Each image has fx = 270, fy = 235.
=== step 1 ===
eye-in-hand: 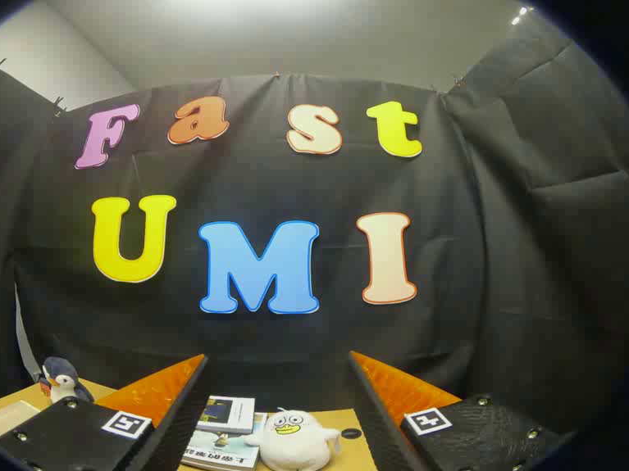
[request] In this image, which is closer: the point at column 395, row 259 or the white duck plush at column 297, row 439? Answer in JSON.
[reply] {"value": "white duck plush at column 297, row 439"}
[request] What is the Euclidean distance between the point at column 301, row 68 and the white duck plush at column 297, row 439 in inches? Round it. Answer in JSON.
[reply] {"value_in": 106}
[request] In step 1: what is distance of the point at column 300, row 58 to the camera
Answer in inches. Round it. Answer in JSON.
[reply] {"value_in": 73}
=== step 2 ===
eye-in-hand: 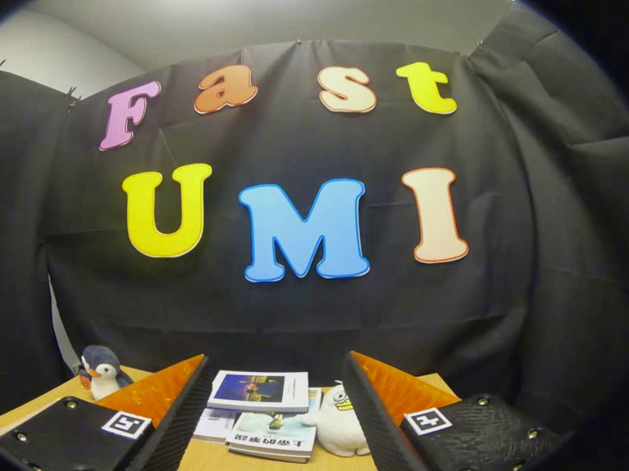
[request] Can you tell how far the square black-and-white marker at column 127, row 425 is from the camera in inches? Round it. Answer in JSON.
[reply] {"value_in": 2}
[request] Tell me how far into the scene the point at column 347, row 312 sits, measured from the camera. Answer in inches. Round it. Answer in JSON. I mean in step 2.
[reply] {"value_in": 29}
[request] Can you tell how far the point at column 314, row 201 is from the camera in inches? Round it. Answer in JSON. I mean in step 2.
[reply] {"value_in": 30}
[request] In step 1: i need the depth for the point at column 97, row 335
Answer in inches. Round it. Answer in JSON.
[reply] {"value_in": 26}
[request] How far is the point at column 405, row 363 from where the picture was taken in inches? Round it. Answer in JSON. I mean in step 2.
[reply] {"value_in": 28}
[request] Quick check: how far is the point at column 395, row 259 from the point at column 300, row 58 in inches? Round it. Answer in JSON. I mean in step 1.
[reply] {"value_in": 85}
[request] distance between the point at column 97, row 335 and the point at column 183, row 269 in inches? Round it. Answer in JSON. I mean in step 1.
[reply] {"value_in": 18}
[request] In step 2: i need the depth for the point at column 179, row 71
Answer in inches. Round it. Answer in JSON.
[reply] {"value_in": 33}
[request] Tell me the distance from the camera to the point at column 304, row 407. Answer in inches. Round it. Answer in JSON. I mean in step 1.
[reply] {"value_in": 27}
